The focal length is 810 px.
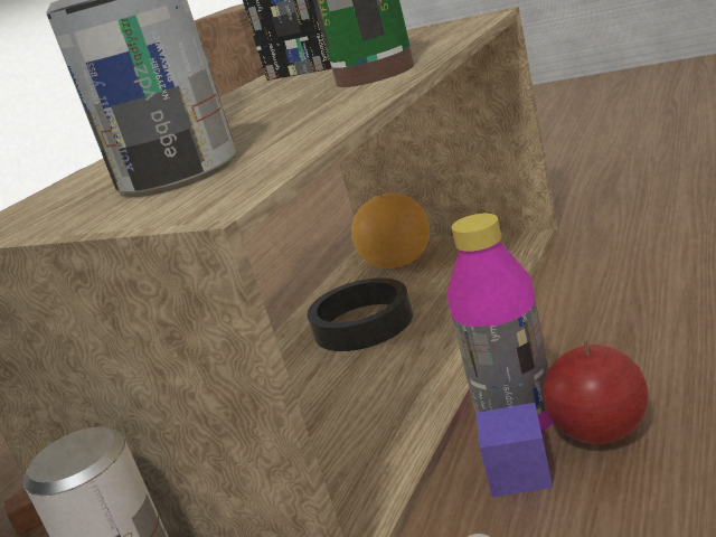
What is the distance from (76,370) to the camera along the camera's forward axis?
45.2cm

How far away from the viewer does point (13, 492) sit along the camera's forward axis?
657 mm

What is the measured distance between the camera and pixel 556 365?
520 millimetres

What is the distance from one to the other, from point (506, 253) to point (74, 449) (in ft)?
0.92

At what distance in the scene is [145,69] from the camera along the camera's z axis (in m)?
0.42

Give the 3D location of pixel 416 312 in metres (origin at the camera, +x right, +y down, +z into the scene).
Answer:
(0.054, 0.041, 0.743)

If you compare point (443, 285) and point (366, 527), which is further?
point (443, 285)

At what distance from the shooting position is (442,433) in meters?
0.56

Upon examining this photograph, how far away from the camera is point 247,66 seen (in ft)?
5.42

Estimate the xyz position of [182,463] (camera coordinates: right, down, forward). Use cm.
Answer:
(-9.7, 10.8, 45.0)

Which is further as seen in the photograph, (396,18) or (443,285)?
(443,285)

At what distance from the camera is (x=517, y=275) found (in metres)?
0.52

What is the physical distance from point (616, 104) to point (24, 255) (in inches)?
39.79

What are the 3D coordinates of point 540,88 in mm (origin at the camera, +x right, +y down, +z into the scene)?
(326, -320, 1441)

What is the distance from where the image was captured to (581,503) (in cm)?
47.9

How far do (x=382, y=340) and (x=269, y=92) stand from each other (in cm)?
23.3

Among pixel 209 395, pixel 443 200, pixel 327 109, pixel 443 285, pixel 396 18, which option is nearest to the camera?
pixel 209 395

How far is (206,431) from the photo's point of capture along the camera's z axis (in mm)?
428

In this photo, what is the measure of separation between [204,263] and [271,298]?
517 millimetres

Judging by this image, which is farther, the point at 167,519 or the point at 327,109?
the point at 327,109

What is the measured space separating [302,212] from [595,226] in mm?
448

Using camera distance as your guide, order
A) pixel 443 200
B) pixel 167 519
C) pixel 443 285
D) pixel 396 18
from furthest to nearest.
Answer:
pixel 443 200 > pixel 443 285 > pixel 396 18 > pixel 167 519

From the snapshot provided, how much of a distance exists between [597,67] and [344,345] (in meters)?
0.94
